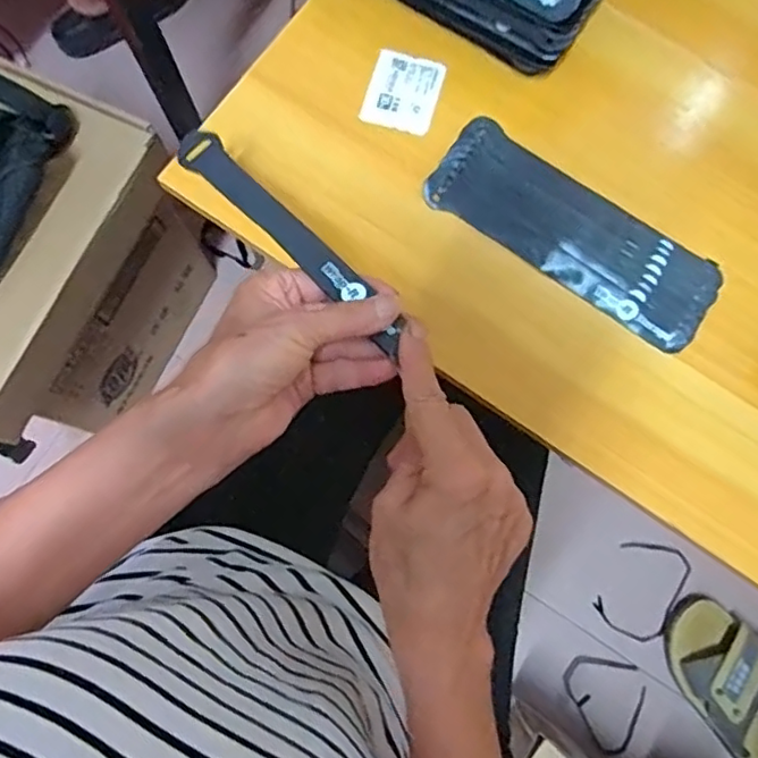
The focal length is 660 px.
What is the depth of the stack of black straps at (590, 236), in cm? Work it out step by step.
Edge pixels: (443, 155), (704, 317)
Physical size ≈ 20.7 cm
Size in the image = √((704 - 443)² + (317 - 155)²) = 307 px
Distance = focal length × physical size / size in the image = 660 × 20.7 / 307 = 44.5 cm
